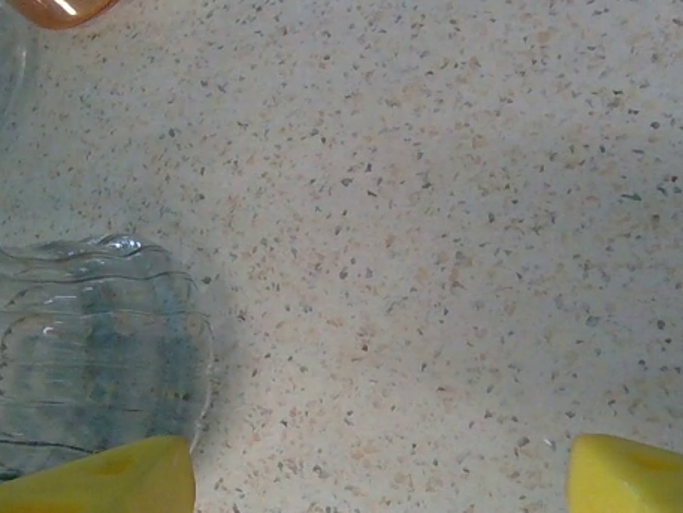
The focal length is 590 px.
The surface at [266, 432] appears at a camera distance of 8.3 inches.
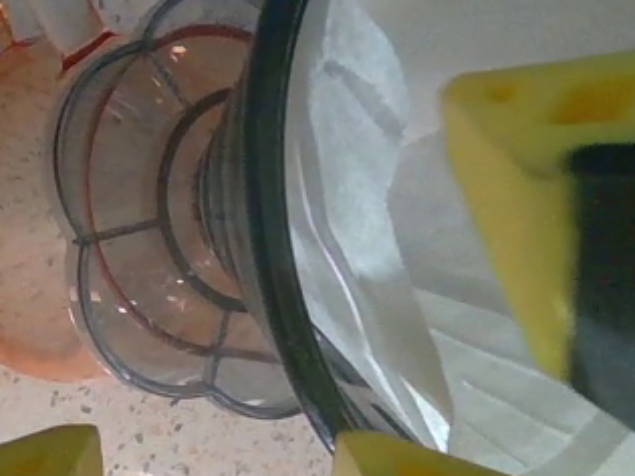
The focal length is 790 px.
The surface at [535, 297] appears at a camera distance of 3.9 inches.
